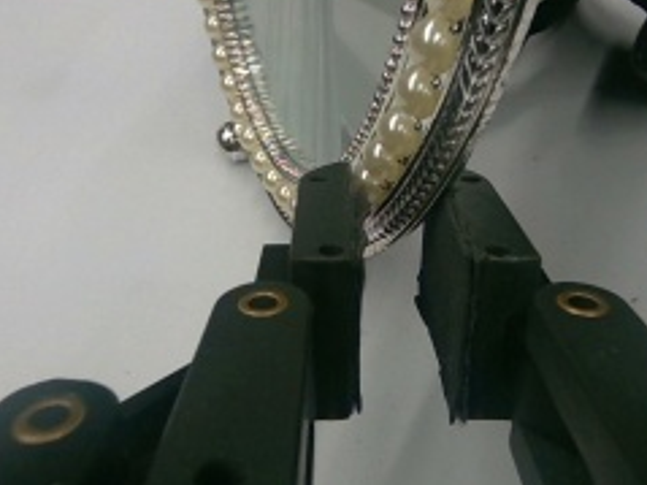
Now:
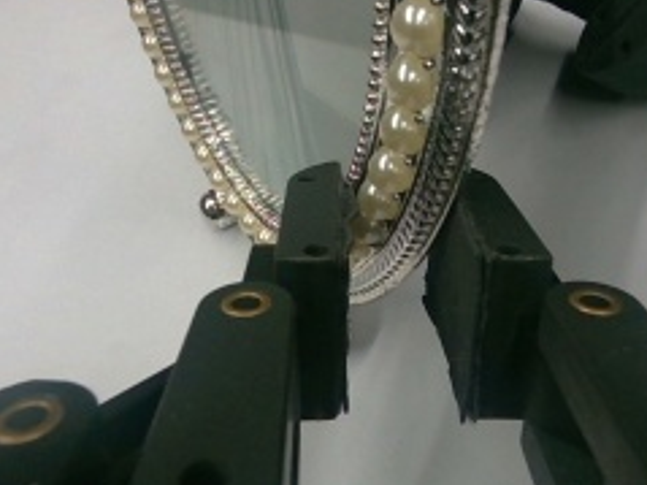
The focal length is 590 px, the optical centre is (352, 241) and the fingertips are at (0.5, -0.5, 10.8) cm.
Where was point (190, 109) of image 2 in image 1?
[225, 36]
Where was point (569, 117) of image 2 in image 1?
[613, 114]
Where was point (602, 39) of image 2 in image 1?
out of view
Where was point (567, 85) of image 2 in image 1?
[615, 83]
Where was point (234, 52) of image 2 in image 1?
out of view
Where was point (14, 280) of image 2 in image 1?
[24, 216]
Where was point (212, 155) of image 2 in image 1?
[237, 87]
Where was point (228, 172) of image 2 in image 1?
[250, 105]
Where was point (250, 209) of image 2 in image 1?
[263, 148]
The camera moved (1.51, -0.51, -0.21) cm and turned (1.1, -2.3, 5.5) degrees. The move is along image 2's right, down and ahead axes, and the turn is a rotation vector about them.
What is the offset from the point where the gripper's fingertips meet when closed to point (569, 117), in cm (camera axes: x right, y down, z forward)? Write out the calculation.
Same point in image 1: (613, 114)
Lens distortion: small
Corrected for the turn = (613, 114) rotated by (-1.1, 2.3, -5.5) degrees = (627, 98)
Parallax in x = 627 - 569 = 58 px
Pixels from centre = 627 - 352 = 275 px
Depth = (focal length * move right - pixels from centre * move ahead) / parallax = (590 * 1.51 - 275 * (-0.21)) / 58 = (890.9 - (-57.75)) / 58 = 948.65 / 58 = 16.4 cm
Right of the camera = (x - centre x) * depth / focal length = (569 - 352) * 16.4 / 590 = 6.0 cm
Down from the camera = (y - centre y) * depth / focal length = (117 - 241) * 16.4 / 590 = -3.4 cm
From the fingertips = (right, down, depth) - fingertips = (6.0, -3.4, 16.4) - (0.5, -0.5, 10.8) = (5.5, -2.9, 5.6) cm
Would the fingertips close on that exact spot? no
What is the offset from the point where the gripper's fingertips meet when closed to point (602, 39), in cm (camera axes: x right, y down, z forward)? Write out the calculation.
Same point in image 1: out of view, so can't triangulate
Depth ~ 14.1 cm
Right of the camera = (x - centre x) * depth / focal length = (602 - 352) * 14.1 / 590 = 6.0 cm
Down from the camera = (y - centre y) * depth / focal length = (39 - 241) * 14.1 / 590 = -4.8 cm
From the fingertips = (right, down, depth) - fingertips = (6.0, -4.8, 14.1) - (0.5, -0.5, 10.8) = (5.5, -4.3, 3.3) cm
Would the fingertips close on that exact spot? no
